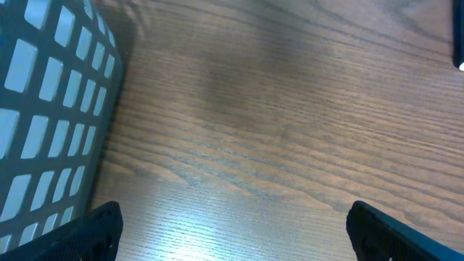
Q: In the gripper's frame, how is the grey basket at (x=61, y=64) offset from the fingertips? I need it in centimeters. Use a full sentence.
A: You'd move 11.0 cm to the left, 4.5 cm up and 8.2 cm forward.
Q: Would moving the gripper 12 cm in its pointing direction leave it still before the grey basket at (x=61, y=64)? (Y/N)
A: N
